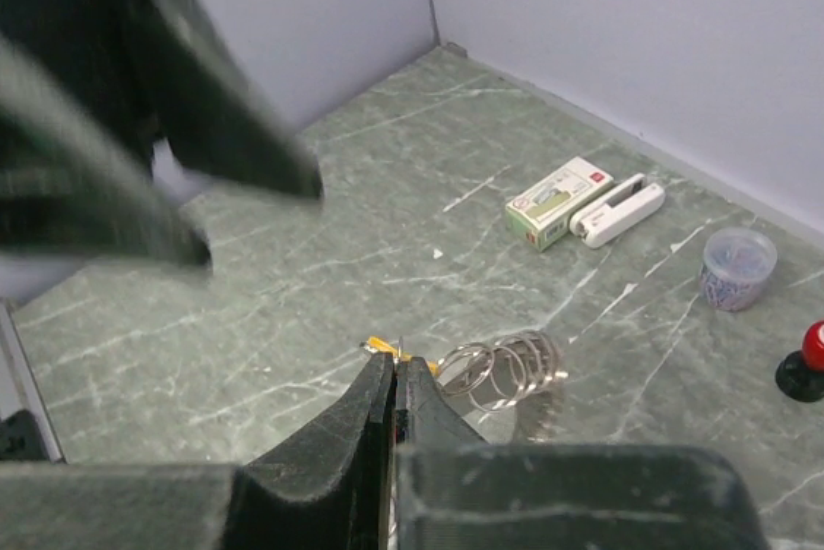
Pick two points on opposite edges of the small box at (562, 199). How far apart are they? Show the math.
Actual size: about 11.9 cm
Opposite edges: (515, 233), (603, 170)
Apparent size = sqrt((603 - 515)^2 + (233 - 170)^2) = 108 px
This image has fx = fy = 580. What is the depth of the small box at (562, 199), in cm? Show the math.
Depth = focal length * actual size / apparent size = 580 * 11.9 / 108 = 63.9 cm
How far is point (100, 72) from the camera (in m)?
0.18
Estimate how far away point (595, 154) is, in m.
0.70
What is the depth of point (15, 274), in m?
0.72
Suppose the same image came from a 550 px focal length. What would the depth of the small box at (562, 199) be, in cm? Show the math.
Depth = focal length * actual size / apparent size = 550 * 11.9 / 108 = 60.6 cm
